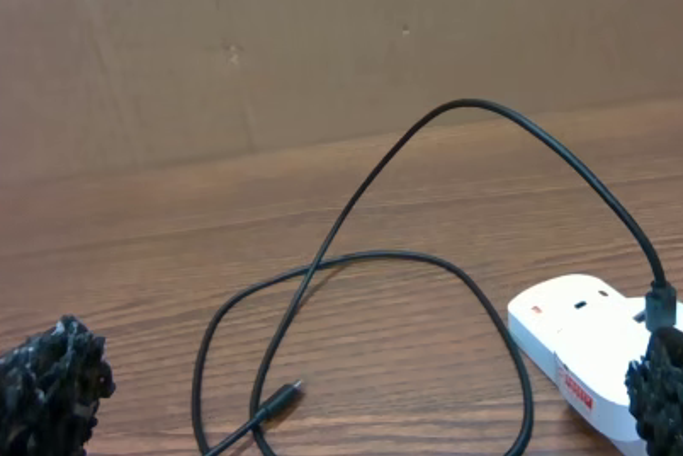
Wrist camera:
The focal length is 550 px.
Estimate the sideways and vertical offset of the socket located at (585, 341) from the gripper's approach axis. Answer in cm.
right 9.5 cm, down 11.4 cm

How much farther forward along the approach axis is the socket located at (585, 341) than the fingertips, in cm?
12.4 cm

